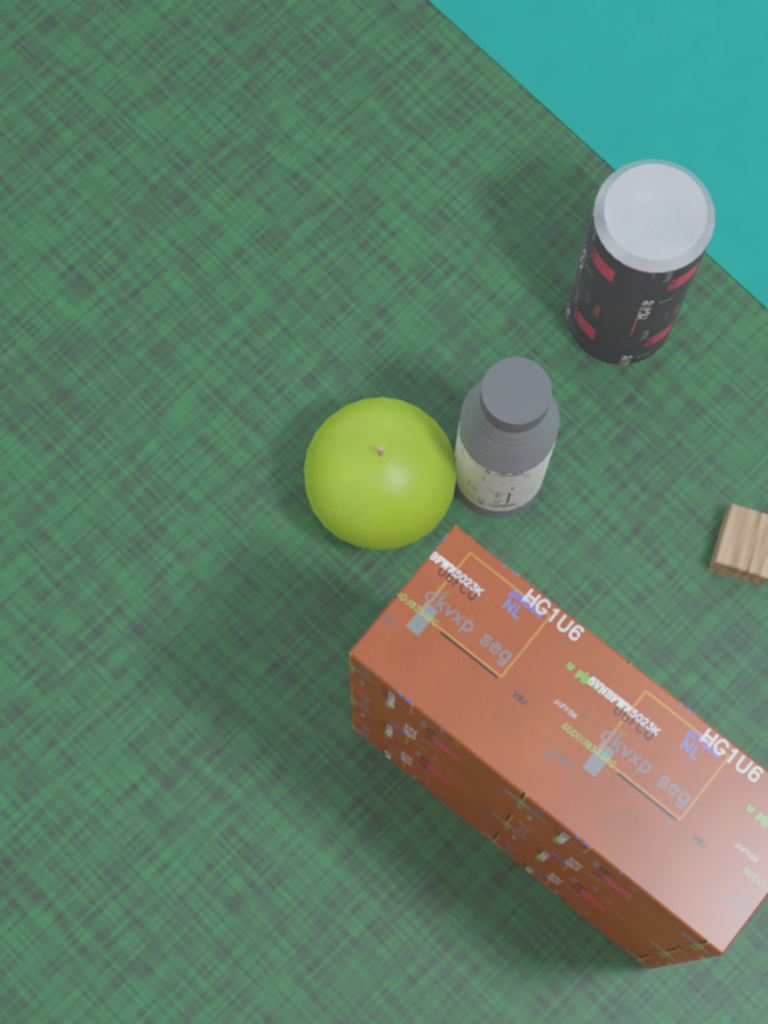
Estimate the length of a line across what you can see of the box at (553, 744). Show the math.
True size ≈ 17.5 cm
Endpoints: (386, 608), (756, 909)
Apparent size = √((756 - 386)² + (909 - 608)²) = 477 px
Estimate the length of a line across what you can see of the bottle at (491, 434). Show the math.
True size ≈ 4.2 cm
Endpoints: (458, 428), (552, 446)
Apparent size = √((552 - 458)² + (446 - 428)²) = 96 px
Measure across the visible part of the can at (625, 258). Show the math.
True size ≈ 5.1 cm
Endpoints: (583, 246), (693, 278)
Apparent size = √((693 - 583)² + (278 - 246)²) = 115 px
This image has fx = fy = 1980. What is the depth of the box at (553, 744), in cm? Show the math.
Depth = focal length × true size / apparent size = 1980 × 17.5 / 477 = 72.6 cm
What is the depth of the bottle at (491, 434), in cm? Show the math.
Depth = focal length × true size / apparent size = 1980 × 4.2 / 96 = 86.6 cm
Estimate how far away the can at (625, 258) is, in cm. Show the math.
Depth = focal length × true size / apparent size = 1980 × 5.1 / 115 = 87.8 cm
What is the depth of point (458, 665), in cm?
74.5
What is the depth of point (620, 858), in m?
0.73
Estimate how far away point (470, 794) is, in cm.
83.8
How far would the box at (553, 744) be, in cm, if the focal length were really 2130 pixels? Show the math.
Depth = focal length × true size / apparent size = 2130 × 17.5 / 477 = 78.1 cm
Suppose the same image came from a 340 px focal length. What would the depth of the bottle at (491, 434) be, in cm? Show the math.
Depth = focal length × true size / apparent size = 340 × 4.2 / 96 = 14.9 cm
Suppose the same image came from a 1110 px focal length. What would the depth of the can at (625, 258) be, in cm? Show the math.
Depth = focal length × true size / apparent size = 1110 × 5.1 / 115 = 49.2 cm
